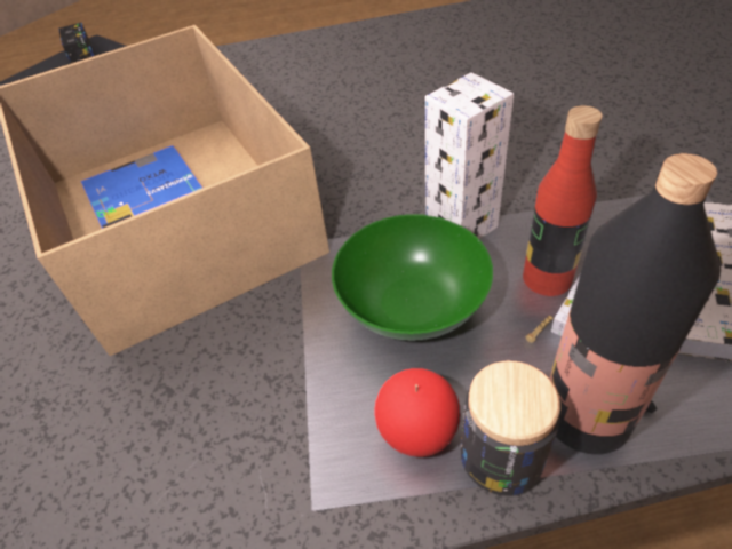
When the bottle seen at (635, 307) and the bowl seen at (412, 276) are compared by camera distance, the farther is the bowl.
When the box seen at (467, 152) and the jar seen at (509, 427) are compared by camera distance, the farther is the box.
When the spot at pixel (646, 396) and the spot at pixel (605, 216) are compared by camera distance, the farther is the spot at pixel (605, 216).
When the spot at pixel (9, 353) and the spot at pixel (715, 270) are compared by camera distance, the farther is the spot at pixel (9, 353).
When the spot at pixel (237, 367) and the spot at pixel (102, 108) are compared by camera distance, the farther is the spot at pixel (102, 108).
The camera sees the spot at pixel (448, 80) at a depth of 104.0 cm.
